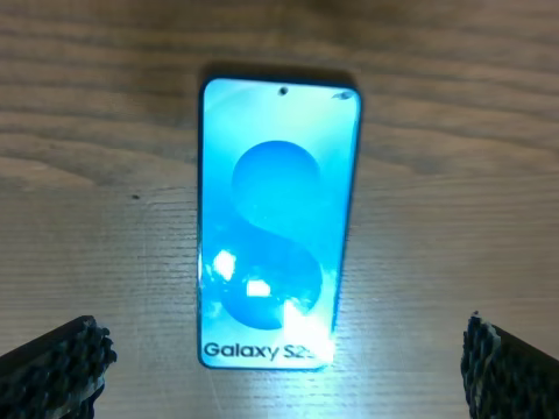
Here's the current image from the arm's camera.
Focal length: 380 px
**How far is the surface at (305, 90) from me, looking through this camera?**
Maybe 17.0 cm.

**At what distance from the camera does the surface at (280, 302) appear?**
I'd say 20.0 cm.

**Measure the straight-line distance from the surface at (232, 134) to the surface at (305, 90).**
The distance is about 3.9 cm.

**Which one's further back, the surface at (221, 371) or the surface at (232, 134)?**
That's the surface at (221, 371).

